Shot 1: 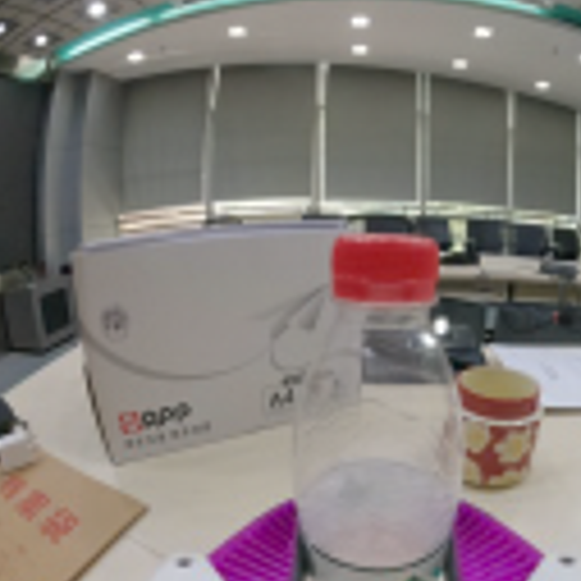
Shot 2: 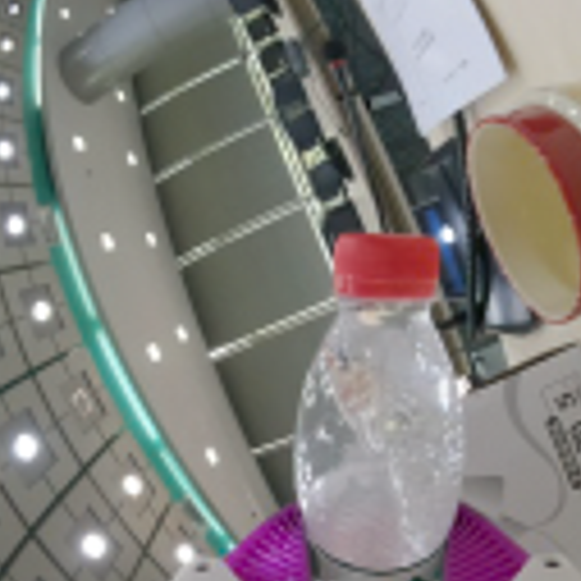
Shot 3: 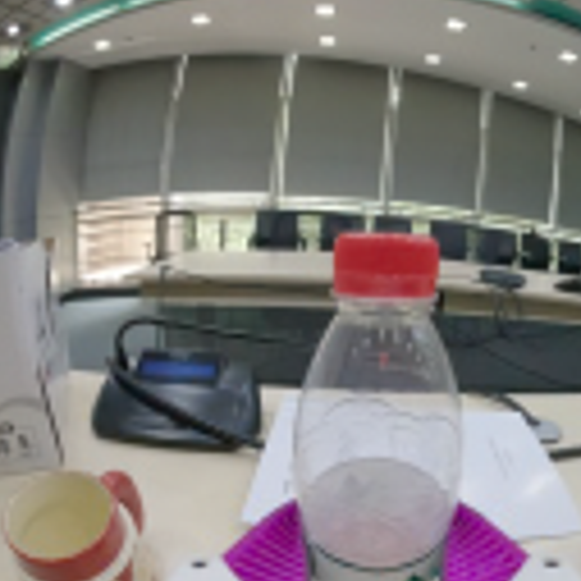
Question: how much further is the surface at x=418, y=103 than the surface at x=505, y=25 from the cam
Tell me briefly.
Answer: 77.9 inches farther.

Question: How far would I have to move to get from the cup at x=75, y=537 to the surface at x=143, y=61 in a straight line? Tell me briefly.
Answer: Straight line: 224.0 inches.

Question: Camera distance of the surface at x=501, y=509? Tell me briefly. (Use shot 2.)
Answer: The surface at x=501, y=509 sits about 8.8 inches away.

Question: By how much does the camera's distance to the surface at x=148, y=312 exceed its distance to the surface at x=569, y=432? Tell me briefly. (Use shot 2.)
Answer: The surface at x=148, y=312 sits 155.1 inches further back.

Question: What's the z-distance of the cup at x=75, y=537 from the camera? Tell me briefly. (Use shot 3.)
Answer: Its depth is about 5.8 inches.

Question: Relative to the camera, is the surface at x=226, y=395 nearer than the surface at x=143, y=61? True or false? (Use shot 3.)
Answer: True.

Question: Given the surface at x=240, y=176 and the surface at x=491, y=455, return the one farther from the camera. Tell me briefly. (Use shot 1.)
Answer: Farther: the surface at x=240, y=176

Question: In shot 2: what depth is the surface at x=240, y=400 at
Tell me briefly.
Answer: Roughly 205.0 inches from the viewpoint.

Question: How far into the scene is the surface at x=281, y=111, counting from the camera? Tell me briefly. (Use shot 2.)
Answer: 193.1 inches or so.

